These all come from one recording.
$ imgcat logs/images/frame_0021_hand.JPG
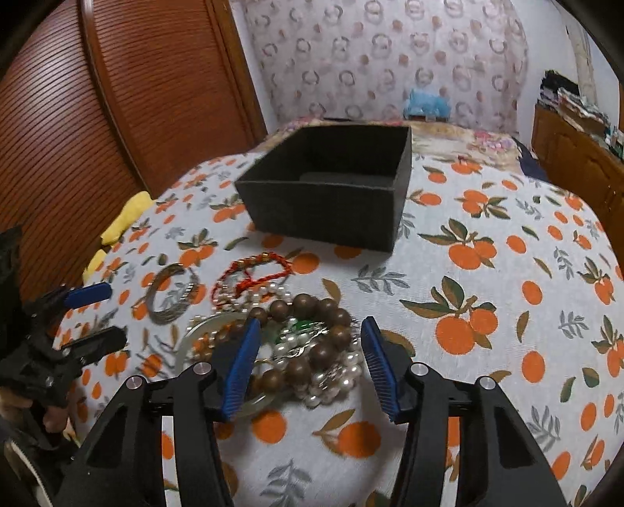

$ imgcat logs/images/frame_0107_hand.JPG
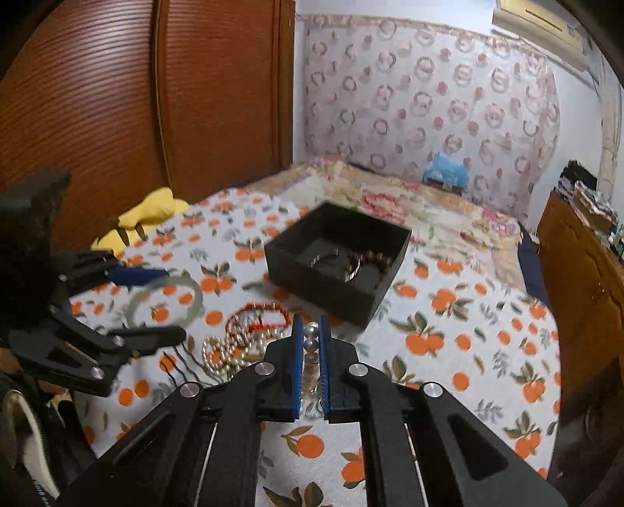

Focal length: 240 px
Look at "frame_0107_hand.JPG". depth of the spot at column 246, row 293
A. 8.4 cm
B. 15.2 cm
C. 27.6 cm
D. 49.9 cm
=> C
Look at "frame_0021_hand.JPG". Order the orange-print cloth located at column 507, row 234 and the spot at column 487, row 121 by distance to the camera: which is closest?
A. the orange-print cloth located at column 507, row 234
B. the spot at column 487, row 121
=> A
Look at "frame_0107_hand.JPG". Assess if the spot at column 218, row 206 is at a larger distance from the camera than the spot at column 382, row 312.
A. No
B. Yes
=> B
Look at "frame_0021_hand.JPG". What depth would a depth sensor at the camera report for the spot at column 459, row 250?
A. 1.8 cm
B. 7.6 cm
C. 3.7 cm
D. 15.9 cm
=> D
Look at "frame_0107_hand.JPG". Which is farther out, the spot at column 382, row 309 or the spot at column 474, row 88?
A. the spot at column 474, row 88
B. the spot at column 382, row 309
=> A
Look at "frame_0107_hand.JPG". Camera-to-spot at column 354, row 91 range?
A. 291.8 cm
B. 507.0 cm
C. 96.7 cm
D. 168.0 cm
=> D
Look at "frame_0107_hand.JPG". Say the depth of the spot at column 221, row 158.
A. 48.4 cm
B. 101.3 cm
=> B
